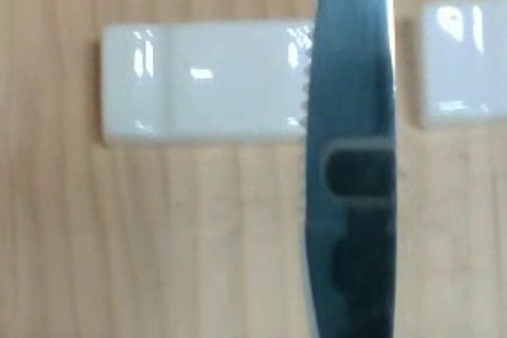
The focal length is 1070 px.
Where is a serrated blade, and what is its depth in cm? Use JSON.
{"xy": [351, 107], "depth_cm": 17.8}
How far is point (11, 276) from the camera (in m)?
0.419
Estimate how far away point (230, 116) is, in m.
0.405
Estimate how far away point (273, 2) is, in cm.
42.6
